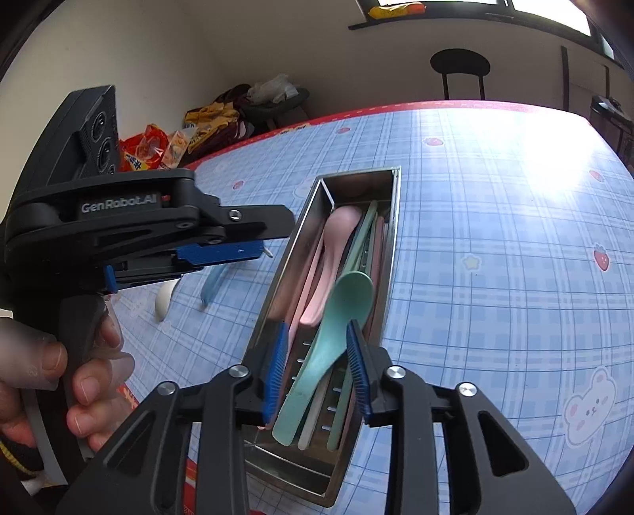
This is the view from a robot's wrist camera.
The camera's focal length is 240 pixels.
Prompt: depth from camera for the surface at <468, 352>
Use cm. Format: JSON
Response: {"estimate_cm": 14.3}

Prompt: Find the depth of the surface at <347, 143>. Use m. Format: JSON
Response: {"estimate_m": 0.371}

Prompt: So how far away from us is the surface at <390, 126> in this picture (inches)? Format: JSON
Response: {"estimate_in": 14.1}

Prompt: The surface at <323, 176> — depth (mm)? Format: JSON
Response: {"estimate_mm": 264}

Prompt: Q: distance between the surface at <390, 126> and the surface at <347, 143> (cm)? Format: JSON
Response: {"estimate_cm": 8.4}

